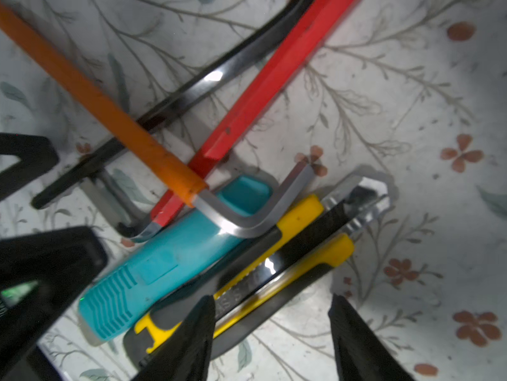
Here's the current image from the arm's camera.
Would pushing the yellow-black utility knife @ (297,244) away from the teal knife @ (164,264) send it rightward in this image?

yes

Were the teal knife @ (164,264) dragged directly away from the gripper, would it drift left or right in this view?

left

